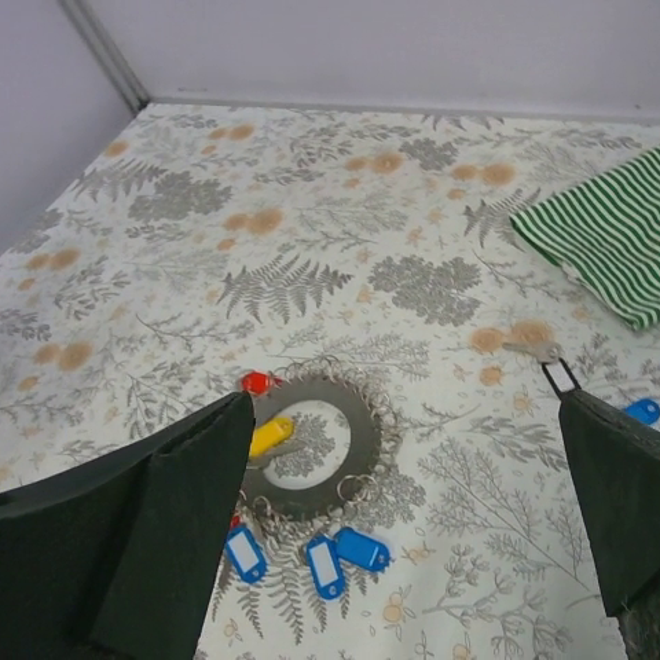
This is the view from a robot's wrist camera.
lateral offset of the yellow tag from the gripper fingers? left by 120 mm
Give me the fingertip distance to the blue-tagged key seen at <358, 549>. around 300 mm
Does the end effector need a leftward or rightward shift to align with the small red-tagged key seen at <257, 384>? left
if the hand moves 100 mm straight ahead, does it still fall short of the small red-tagged key seen at <257, 384> yes
How much more forward travel do the fingers need to be level with the yellow tag? around 160 mm
